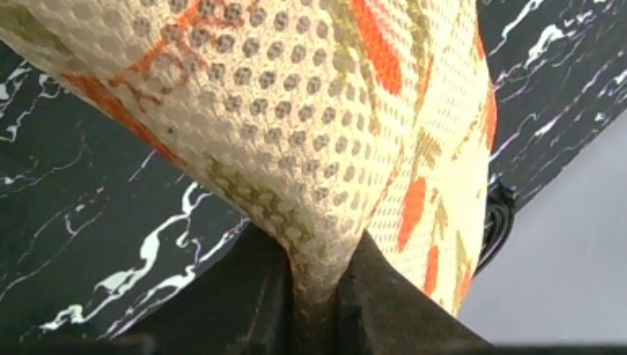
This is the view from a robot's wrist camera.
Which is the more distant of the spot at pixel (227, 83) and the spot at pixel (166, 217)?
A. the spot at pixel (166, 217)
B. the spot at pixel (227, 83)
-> A. the spot at pixel (166, 217)
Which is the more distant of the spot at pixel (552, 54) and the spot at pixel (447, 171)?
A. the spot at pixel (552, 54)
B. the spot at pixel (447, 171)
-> A. the spot at pixel (552, 54)
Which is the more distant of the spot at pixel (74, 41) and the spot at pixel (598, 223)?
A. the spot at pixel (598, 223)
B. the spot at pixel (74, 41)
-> A. the spot at pixel (598, 223)
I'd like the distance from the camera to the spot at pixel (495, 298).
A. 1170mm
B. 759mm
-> B. 759mm
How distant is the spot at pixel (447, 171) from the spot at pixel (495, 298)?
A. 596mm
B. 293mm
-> A. 596mm
